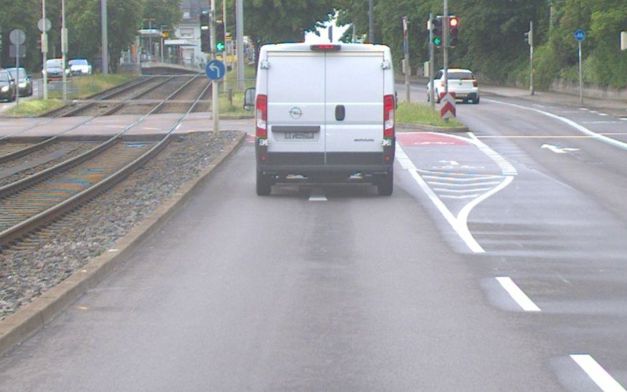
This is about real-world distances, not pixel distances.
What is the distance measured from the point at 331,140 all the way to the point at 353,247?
937 centimetres

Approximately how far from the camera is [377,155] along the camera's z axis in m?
33.7

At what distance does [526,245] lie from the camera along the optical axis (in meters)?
24.7

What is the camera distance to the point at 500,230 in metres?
27.4

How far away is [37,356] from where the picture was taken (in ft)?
48.4

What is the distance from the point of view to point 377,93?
33.7m

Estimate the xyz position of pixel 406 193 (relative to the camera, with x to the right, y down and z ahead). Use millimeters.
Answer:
(1343, -38, 34124)

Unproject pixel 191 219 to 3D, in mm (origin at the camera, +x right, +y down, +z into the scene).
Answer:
(-1477, 285, 28932)

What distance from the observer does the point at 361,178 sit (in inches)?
1361

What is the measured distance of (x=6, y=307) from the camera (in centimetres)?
1794

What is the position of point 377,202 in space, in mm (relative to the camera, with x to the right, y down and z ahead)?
(883, 89, 32844)

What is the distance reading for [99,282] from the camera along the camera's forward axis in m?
19.0

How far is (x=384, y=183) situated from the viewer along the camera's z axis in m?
34.6
